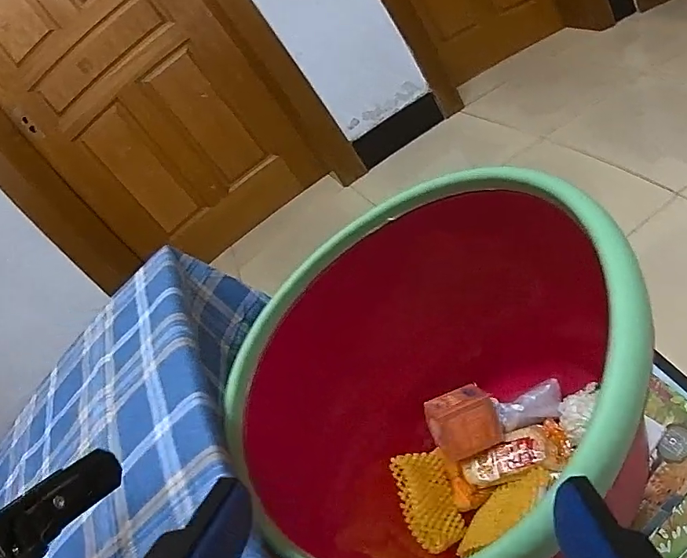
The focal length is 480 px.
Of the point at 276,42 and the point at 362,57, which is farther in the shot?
the point at 362,57

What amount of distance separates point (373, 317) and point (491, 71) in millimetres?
1813

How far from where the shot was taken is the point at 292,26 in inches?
54.74

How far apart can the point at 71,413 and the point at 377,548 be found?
0.28 meters

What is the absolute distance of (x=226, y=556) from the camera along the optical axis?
0.09 m

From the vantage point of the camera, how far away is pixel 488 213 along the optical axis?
11.26 inches

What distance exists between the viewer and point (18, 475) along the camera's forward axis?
36.6 centimetres

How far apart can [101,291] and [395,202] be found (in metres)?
1.54

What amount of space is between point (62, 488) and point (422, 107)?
1695 millimetres

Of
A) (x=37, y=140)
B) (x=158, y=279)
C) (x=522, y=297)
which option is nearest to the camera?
(x=522, y=297)

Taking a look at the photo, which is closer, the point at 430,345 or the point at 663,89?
the point at 430,345

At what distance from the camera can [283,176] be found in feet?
5.99

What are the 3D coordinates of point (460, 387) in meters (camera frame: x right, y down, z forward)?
(0.102, 0.094, 0.406)

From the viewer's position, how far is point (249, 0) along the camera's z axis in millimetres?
1307

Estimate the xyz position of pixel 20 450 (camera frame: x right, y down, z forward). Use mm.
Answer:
(-348, 159, 401)

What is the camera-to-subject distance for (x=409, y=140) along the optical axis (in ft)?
5.56

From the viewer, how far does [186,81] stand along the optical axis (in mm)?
1564

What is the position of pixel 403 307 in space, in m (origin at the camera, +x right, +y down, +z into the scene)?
(0.045, 0.021, 0.362)

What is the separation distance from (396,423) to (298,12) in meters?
1.40

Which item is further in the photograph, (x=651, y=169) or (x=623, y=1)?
(x=623, y=1)

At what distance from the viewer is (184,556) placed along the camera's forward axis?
7.7 centimetres

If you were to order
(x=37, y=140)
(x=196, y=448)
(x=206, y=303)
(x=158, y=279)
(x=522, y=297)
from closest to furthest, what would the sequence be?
(x=196, y=448)
(x=522, y=297)
(x=158, y=279)
(x=206, y=303)
(x=37, y=140)

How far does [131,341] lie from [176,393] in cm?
12.1
